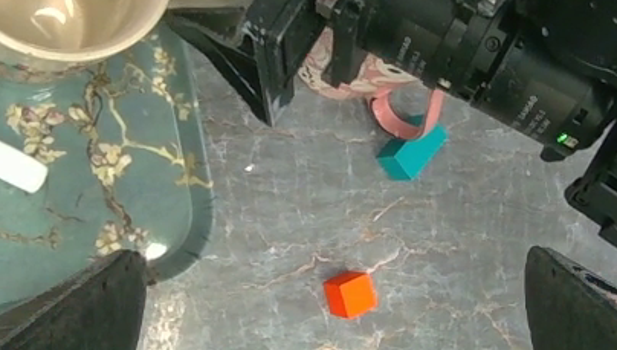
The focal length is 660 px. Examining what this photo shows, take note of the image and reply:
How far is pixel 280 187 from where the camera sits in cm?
46.6

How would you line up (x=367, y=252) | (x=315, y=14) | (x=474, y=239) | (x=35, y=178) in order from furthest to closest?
(x=474, y=239) > (x=367, y=252) > (x=35, y=178) > (x=315, y=14)

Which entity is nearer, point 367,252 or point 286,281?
point 286,281

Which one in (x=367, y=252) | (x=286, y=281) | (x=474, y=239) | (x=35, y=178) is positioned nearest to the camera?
(x=35, y=178)

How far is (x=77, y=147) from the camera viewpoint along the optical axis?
1.306ft

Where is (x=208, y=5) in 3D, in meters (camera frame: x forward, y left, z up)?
(0.329, 0.049, 0.084)

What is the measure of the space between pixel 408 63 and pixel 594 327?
0.190 meters

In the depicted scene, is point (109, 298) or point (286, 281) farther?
point (286, 281)

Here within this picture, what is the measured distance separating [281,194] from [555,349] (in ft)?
1.145

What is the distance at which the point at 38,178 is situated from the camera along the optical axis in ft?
1.048

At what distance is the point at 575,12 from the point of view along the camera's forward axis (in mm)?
220

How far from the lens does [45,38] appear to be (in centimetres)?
38.9

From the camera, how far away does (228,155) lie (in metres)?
0.449

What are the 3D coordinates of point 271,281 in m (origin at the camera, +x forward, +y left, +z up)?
(0.459, 0.025, -0.074)

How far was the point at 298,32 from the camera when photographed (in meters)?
0.253

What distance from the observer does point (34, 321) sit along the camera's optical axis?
0.102 m

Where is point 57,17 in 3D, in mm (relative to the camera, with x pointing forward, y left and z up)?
(394, 147, 92)

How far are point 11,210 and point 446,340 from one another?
1.110 feet

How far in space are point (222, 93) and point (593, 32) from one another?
27.7cm

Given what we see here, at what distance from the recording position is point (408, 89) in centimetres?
52.1

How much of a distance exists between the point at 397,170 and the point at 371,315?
0.111m

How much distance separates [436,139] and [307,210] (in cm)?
11.4
